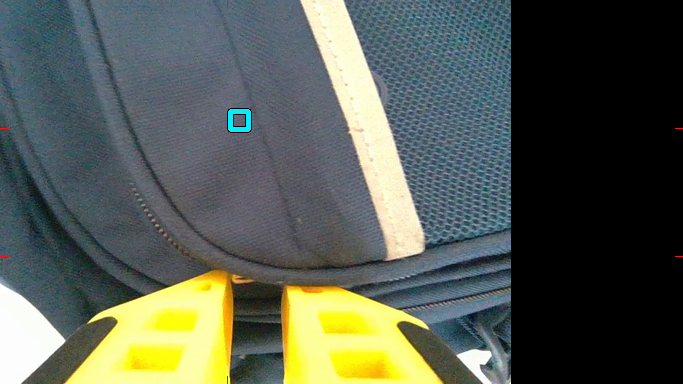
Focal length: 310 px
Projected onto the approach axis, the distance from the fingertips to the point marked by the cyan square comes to 0.01m.
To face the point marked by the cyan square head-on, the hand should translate 0.01m to the left and 0.05m up.
